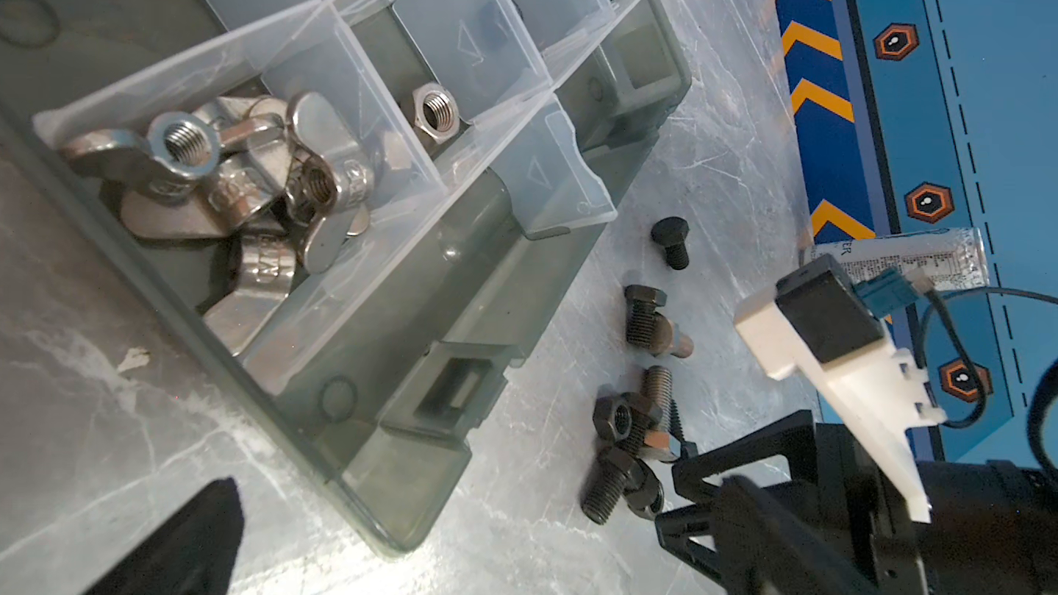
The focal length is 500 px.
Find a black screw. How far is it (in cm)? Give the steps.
Pixel: (647, 298)
Edges: (645, 286), (645, 348)
Size in the image = 348 - 286 = 62 px
True size ≈ 3.6 cm
Depth = focal length · true size / size in the image = 500 · 3.6 / 62 = 29.0 cm
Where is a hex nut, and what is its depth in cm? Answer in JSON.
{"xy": [612, 412], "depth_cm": 27.3}
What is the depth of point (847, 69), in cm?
66.3
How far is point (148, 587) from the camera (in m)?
0.067
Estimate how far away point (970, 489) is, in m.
0.193
